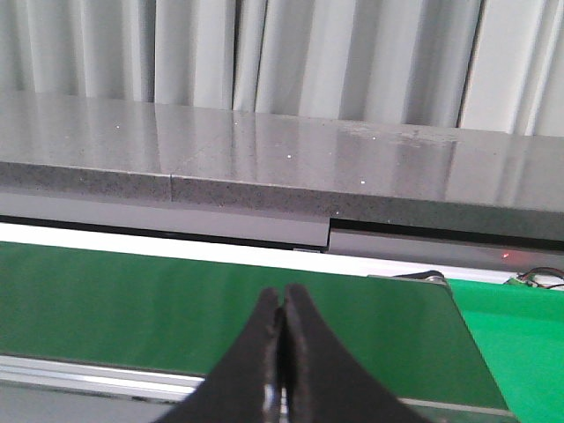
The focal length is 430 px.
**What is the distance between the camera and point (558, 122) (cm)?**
The camera is 110.6 cm from point (558, 122).

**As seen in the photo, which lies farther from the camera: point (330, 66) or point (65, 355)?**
Point (330, 66) is deeper.

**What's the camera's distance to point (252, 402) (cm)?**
6.5 cm or so.

